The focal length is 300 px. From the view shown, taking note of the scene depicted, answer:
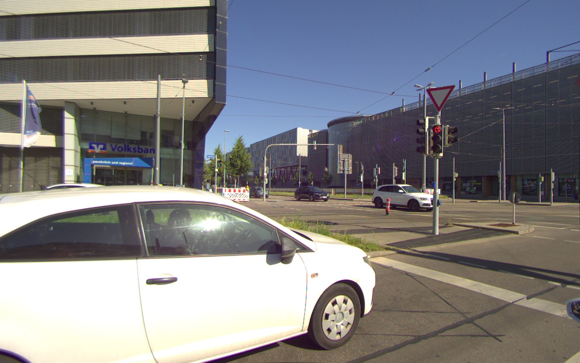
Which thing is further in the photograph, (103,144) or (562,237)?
(103,144)

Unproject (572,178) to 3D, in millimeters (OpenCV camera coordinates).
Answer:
(46829, -914, 49636)

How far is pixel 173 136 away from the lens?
3294 centimetres

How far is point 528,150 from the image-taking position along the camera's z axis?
5461cm

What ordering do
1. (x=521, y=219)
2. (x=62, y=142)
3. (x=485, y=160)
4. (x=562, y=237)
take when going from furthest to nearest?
1. (x=485, y=160)
2. (x=62, y=142)
3. (x=521, y=219)
4. (x=562, y=237)

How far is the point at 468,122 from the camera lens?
64.5 m

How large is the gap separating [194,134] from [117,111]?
8038 millimetres

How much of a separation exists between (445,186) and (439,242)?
70039 millimetres

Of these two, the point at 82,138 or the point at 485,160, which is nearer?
the point at 82,138

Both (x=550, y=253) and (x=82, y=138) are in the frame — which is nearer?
(x=550, y=253)

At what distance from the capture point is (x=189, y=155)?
1349 inches

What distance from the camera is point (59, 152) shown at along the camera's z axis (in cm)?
2876

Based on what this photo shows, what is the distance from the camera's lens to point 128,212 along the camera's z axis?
2.04 metres

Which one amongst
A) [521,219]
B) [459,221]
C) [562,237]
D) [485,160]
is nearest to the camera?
[562,237]

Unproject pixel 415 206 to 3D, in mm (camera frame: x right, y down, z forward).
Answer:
(8276, 1487, 19914)

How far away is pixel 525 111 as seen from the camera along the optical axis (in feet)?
185

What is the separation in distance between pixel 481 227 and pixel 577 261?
4121 mm

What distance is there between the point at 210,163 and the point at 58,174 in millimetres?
18751

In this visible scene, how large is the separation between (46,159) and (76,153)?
12.0ft

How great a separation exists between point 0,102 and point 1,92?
1.14 meters

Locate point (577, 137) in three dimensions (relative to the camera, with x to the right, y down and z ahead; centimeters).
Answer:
(4664, -728, 4869)

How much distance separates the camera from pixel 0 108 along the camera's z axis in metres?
27.0

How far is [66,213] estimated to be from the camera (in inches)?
72.2
